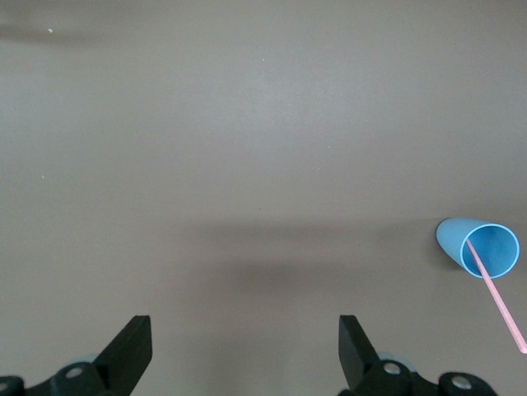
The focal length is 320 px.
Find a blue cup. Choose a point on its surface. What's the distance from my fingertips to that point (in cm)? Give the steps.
Where the fingertips would meet: pixel (246, 322), depth ≈ 16.4 cm
Blue cup: pixel (496, 245), depth ≈ 45.9 cm
Forward = object depth - fingertip depth = 45.9 - 16.4 = 29.5 cm
Right of the fingertips ≈ 34.6 cm
Down from the fingertips ≈ 0.1 cm
Distance = √(forward² + right² + down²) = √(29.5² + 34.6² + 0.1²) = 45.5 cm
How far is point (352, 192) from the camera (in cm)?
54.0
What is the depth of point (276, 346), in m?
0.592
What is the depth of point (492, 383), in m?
0.571
